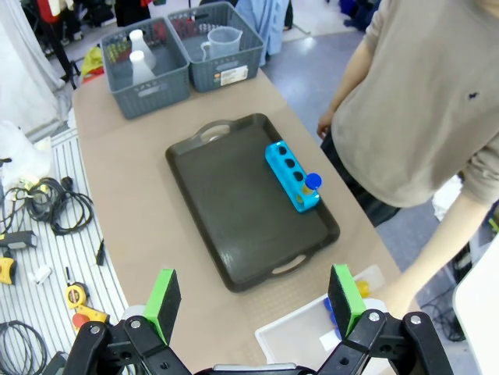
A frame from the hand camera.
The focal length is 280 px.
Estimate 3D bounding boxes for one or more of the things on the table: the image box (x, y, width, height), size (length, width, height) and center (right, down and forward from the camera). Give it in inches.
dark brown tray: [166, 114, 173, 177], [15.8, 11.2, 0.7], [-0.1, 0.5, 26.2] in

